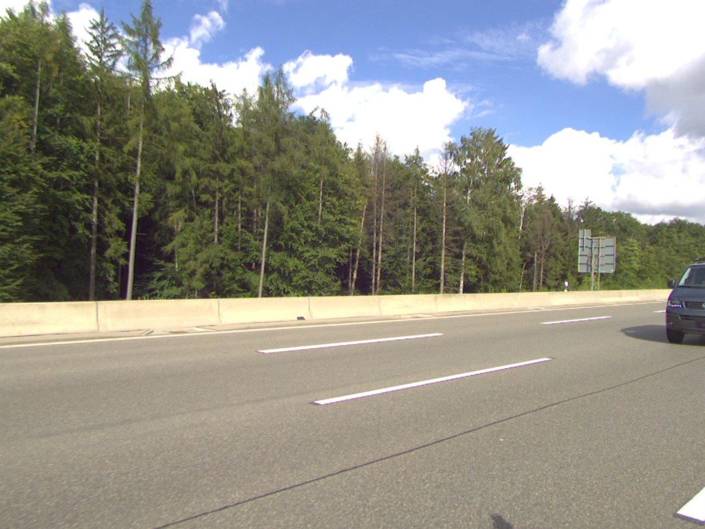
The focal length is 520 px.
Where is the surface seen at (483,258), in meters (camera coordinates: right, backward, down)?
(18.58, -76.10, -0.70)

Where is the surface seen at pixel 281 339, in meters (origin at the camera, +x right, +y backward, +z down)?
(-1.67, -12.16, 1.70)

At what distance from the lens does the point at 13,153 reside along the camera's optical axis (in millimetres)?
30435

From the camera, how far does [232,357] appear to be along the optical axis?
361 inches

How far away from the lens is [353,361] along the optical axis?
9.16 m

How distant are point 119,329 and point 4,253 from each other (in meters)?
22.9

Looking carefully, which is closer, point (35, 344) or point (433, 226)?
point (35, 344)

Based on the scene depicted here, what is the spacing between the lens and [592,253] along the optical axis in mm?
40668

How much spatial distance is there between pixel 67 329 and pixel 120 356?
4085mm

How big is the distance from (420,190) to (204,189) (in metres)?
31.0

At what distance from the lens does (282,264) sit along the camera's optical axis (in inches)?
1890

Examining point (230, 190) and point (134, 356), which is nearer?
point (134, 356)

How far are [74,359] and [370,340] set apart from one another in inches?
253

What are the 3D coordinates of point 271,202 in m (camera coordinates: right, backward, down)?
(-7.02, -45.08, -5.23)

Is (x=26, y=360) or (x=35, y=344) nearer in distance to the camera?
(x=26, y=360)

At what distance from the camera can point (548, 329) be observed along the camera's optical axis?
15.7 m

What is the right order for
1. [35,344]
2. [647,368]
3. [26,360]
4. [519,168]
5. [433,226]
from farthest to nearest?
[433,226] → [519,168] → [35,344] → [647,368] → [26,360]

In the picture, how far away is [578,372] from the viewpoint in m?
8.59

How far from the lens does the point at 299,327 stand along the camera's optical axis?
1506 centimetres

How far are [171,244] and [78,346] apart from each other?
4699 centimetres

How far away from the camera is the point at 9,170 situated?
30722 mm

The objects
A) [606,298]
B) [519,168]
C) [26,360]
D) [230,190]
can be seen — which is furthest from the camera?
[519,168]

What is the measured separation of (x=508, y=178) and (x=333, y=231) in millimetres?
27435
